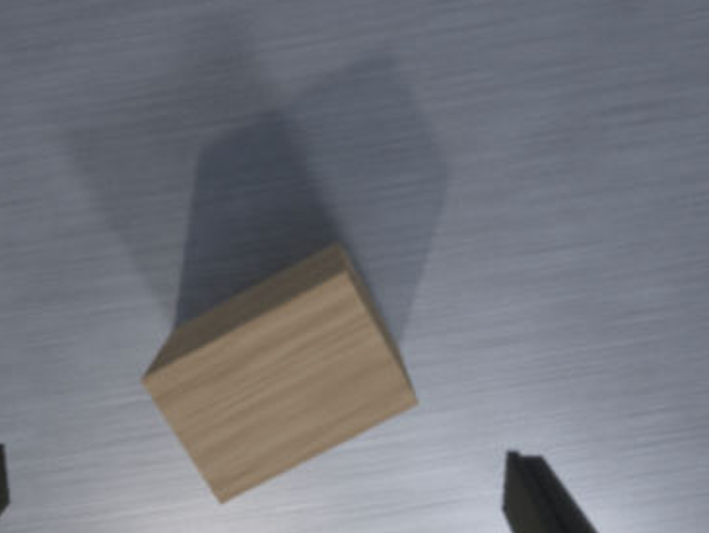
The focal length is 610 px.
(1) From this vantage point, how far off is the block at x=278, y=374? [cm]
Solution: 12.3 centimetres.
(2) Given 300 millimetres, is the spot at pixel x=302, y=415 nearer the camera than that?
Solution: Yes.
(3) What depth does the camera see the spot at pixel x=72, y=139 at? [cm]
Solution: 13.6 centimetres.
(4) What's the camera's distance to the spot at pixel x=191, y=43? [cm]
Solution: 13.2 centimetres.
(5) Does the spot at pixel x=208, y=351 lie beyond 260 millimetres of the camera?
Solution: No.
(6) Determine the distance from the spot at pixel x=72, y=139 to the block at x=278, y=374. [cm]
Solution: 7.2 centimetres.
